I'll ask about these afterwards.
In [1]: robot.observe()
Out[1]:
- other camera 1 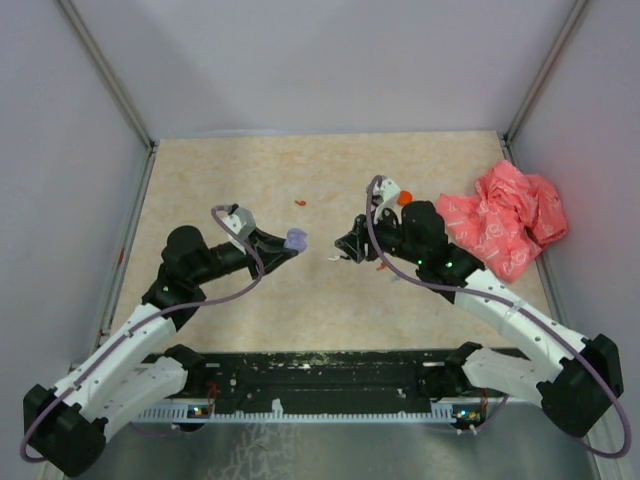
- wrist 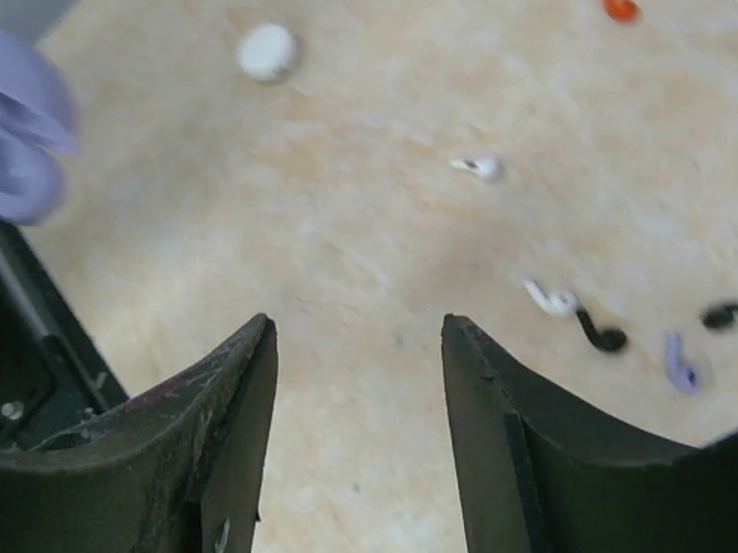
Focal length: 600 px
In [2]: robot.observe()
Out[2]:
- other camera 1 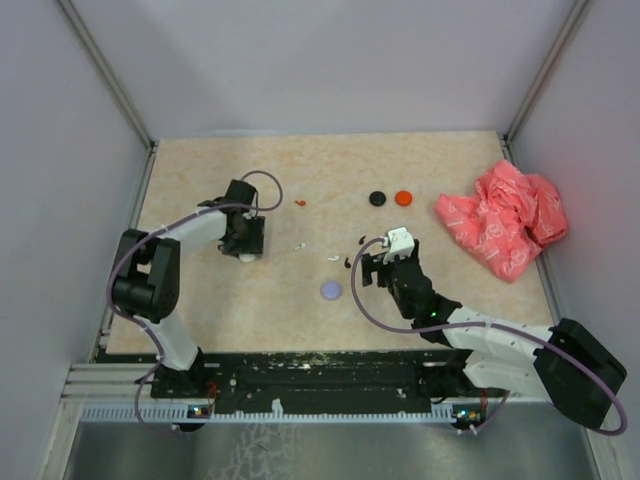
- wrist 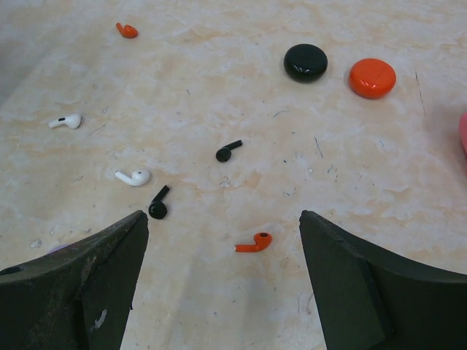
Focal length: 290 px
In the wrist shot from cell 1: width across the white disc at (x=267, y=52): 52 mm
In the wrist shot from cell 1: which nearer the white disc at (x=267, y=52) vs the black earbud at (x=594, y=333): the black earbud
